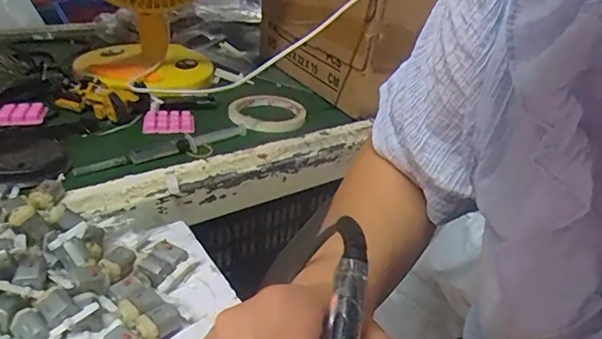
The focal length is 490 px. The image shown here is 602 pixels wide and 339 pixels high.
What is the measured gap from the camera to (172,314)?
13.25 inches

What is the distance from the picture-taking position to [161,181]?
0.472 metres

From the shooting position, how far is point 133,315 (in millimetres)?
333

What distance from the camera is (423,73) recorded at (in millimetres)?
339

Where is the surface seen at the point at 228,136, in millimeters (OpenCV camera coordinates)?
(-86, -40, 587)

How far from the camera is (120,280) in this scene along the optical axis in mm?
360

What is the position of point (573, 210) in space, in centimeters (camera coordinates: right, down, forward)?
(10.8, 1.6, 19.6)

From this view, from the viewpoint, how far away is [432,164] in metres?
0.344

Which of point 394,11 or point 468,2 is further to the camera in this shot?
point 394,11

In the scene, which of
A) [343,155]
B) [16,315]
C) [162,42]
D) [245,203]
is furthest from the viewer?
[162,42]

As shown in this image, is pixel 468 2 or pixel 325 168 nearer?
pixel 468 2

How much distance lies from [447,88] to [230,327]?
0.668ft

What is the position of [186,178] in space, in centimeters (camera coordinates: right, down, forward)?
(-11.2, 0.9, 48.4)

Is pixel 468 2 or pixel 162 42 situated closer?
pixel 468 2

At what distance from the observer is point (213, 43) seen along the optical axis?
0.820 metres

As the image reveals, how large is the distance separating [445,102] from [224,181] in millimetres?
248

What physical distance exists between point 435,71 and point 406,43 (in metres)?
0.312

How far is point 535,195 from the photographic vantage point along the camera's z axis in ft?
0.687

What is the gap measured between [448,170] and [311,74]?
0.428 m

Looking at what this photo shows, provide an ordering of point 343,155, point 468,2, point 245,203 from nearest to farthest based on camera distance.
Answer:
1. point 468,2
2. point 245,203
3. point 343,155

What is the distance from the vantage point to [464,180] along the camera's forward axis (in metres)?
0.343

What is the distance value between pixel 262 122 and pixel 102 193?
0.781 ft

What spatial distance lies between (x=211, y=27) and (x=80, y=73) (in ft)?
0.877
